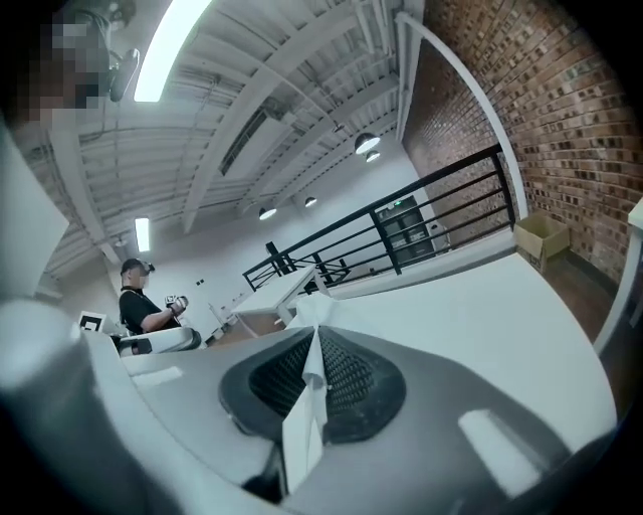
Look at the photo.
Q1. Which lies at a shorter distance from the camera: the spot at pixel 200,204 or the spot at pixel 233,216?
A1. The spot at pixel 200,204.

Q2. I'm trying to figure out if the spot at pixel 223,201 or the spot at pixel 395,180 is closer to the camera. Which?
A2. The spot at pixel 223,201.

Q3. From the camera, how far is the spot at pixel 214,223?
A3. 3.86 m.

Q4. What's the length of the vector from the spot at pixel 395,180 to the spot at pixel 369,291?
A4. 4.55 m.

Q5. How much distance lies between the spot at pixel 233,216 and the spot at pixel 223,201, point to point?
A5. 0.93 m.

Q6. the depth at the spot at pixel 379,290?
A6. 1.66 m.

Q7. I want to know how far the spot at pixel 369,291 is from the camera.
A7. 1.76 m.

